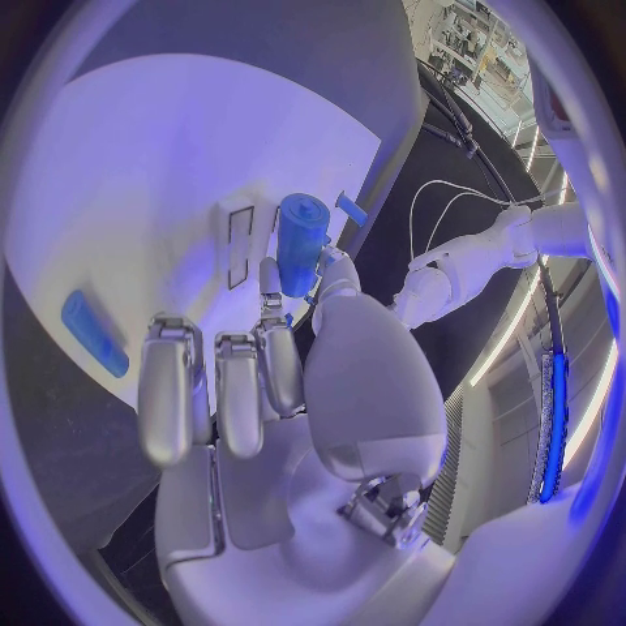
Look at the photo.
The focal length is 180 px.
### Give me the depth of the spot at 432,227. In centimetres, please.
56.1 centimetres, roughly.

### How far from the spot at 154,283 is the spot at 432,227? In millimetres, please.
They're about 796 millimetres apart.

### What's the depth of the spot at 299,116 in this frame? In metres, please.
That's 0.096 metres.

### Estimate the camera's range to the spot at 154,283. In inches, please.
Close to 3.2 inches.

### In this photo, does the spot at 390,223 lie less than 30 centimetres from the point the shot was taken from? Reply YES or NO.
NO

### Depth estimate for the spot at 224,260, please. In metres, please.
About 0.113 metres.

